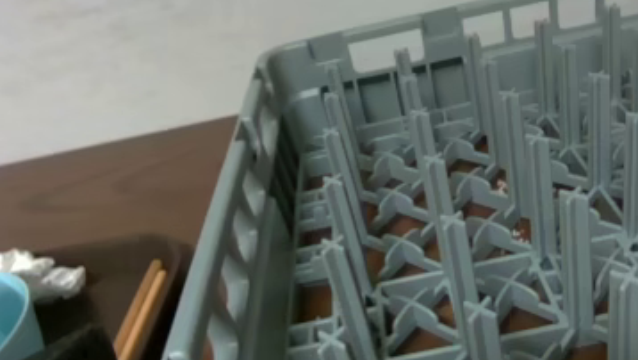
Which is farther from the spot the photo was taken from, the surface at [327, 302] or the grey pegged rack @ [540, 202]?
the surface at [327, 302]
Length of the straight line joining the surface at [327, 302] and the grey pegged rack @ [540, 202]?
5.3 inches
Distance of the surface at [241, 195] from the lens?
12.5 inches
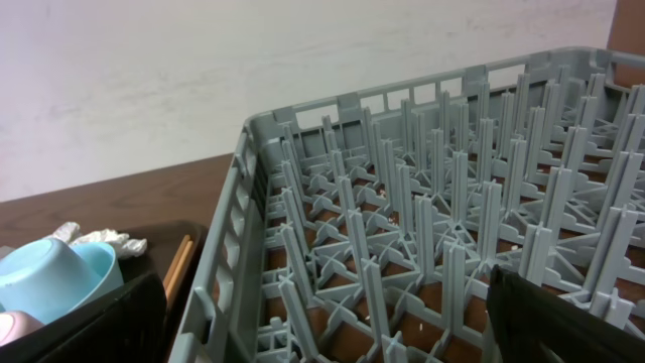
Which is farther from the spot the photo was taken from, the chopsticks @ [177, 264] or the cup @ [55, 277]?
the chopsticks
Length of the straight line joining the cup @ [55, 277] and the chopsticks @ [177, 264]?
4.2 inches
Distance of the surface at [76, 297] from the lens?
11.6 inches
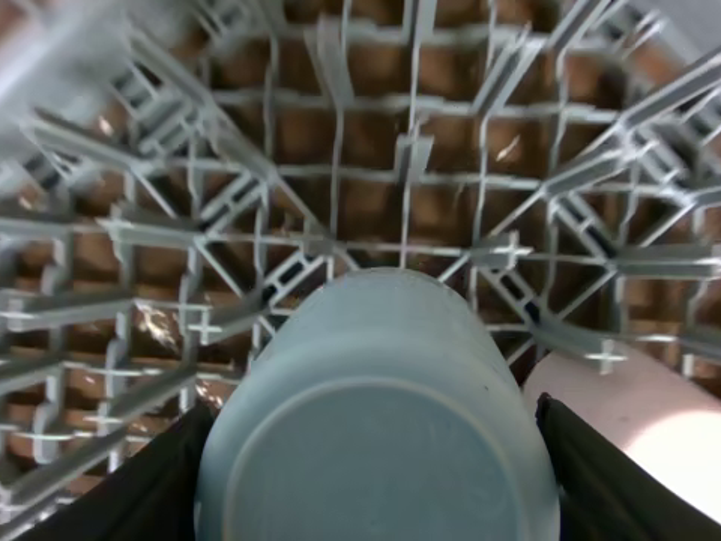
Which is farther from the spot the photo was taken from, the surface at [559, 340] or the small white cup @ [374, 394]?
the surface at [559, 340]
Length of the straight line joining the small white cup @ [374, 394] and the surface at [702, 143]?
10.3 inches
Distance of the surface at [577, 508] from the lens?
3.2 inches
